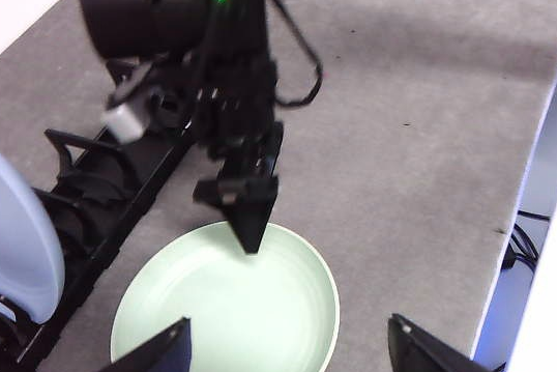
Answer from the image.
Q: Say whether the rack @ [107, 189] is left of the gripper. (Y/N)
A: Y
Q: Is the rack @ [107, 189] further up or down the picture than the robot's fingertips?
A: Up
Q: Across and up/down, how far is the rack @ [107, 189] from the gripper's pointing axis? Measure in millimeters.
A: 196mm left, 57mm down
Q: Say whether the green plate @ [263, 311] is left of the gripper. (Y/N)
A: Y
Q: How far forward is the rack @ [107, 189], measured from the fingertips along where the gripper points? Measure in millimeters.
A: About 375mm
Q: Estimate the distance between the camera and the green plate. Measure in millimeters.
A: About 423mm
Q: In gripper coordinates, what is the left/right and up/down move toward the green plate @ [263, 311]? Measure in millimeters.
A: 24mm left, 139mm down
